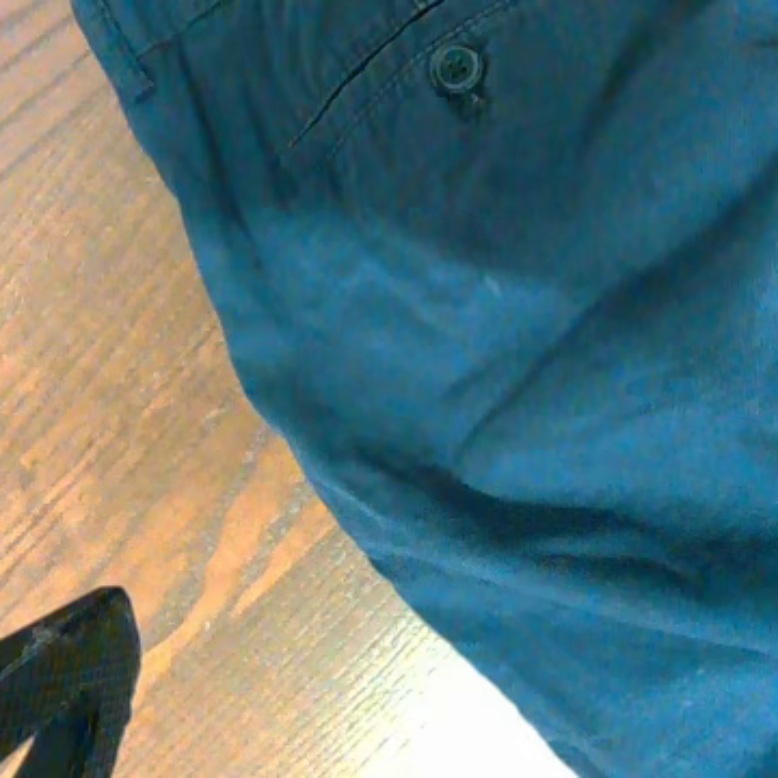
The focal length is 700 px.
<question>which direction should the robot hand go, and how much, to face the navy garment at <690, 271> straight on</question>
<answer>5.5 cm right / 2.3 cm up</answer>
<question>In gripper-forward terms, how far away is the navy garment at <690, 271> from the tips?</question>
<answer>approx. 10.6 cm</answer>
